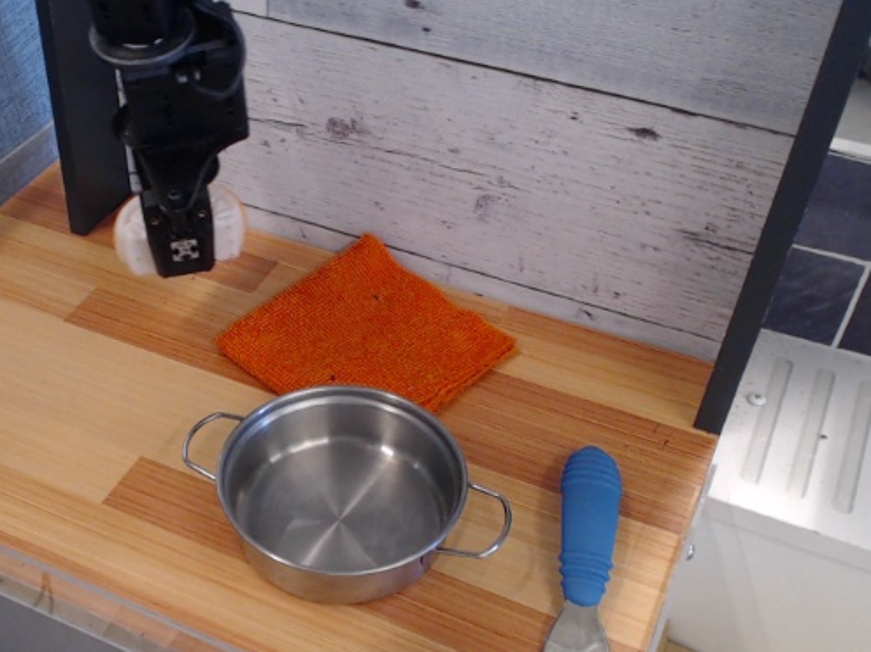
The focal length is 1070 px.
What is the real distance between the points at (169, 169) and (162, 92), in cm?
3.0
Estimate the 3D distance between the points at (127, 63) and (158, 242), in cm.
7.7
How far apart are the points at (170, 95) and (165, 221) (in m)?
0.051
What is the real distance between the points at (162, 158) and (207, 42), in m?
0.051
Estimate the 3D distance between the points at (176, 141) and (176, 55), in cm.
4.1
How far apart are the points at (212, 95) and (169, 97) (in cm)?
1.7
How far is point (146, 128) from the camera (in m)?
0.424
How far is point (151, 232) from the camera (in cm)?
44.1
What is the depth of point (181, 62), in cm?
40.4
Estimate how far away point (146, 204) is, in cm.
43.5
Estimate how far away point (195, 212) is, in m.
0.438
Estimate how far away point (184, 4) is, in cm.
39.5
